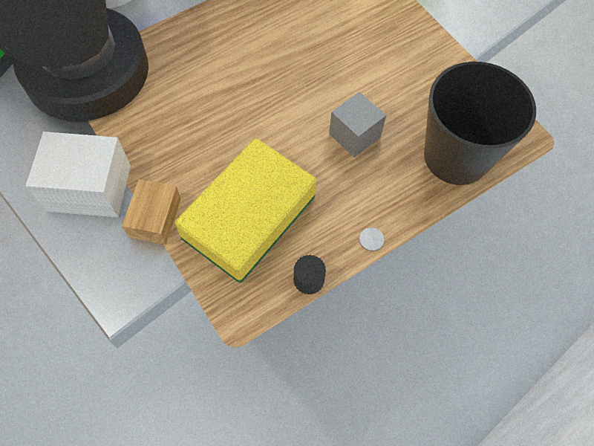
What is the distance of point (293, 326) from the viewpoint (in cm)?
114.4

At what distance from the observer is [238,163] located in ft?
1.692

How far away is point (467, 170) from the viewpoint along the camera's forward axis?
51.4 cm

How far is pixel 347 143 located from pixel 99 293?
0.857 ft

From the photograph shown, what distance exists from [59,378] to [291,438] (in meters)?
0.447

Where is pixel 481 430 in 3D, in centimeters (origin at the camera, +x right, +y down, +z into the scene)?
(33.7, 37.7, 106.5)

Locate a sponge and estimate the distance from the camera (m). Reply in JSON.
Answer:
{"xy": [246, 209], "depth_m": 0.496}

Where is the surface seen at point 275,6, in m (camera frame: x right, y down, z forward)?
(-0.023, -0.238, 0.643)

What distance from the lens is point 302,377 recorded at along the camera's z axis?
3.614ft

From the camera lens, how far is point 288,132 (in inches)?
22.49

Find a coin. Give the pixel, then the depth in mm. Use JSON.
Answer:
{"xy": [371, 238], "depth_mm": 521}

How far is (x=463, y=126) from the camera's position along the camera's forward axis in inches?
22.25

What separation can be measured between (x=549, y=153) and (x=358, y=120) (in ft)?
3.103

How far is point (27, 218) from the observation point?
1.731 ft

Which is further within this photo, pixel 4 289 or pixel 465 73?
pixel 4 289

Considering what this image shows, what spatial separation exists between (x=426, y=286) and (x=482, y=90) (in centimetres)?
70.9

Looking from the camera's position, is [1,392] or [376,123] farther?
[1,392]

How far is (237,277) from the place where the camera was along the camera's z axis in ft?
1.614
